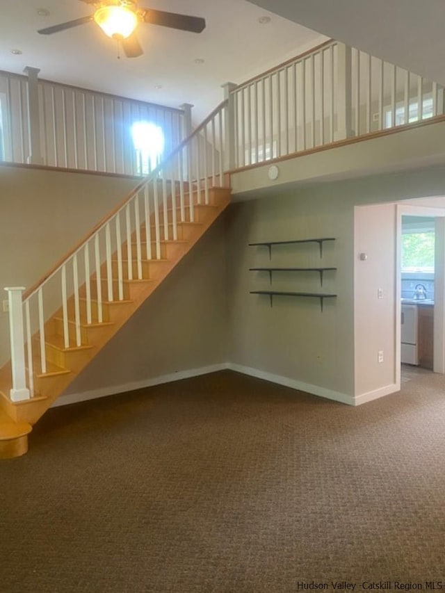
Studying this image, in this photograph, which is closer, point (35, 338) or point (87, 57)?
point (35, 338)

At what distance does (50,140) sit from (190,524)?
568 centimetres

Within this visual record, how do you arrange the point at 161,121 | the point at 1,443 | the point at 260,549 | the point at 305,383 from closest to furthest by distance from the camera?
1. the point at 260,549
2. the point at 1,443
3. the point at 305,383
4. the point at 161,121

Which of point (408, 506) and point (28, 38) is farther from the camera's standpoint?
point (28, 38)

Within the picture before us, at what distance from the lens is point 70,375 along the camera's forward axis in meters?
3.68

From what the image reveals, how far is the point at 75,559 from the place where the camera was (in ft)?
7.17

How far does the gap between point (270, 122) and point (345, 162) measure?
3.40 ft

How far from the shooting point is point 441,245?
17.4ft

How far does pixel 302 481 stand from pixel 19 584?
1746 mm

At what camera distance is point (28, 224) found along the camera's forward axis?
437 centimetres

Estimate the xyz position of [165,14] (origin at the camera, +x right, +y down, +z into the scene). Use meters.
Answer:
(-0.45, -2.25, 3.42)

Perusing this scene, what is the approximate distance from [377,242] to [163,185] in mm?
2303

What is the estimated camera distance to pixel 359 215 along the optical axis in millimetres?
4312

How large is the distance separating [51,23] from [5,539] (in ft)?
16.0

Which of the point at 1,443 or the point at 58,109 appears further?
the point at 58,109

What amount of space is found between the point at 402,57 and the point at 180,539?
2651 millimetres

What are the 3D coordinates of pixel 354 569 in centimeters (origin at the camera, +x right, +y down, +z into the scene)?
(64, 132, 208)

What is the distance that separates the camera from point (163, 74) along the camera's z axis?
586 cm

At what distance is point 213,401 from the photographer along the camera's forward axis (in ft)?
15.2

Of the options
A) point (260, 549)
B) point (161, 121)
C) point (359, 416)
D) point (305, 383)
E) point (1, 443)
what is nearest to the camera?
point (260, 549)

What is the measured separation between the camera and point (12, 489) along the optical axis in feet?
9.41

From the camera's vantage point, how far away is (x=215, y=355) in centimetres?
587

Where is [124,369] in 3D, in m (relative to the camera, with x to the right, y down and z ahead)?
(-1.15, 0.86, 5.03)
